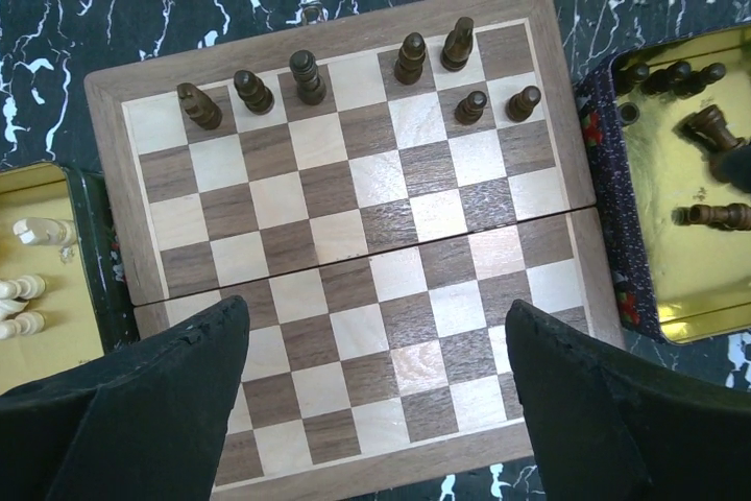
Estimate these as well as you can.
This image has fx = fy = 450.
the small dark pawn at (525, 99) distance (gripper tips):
16.4 centimeters
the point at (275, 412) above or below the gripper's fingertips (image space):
below
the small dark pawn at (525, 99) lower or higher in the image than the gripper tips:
higher
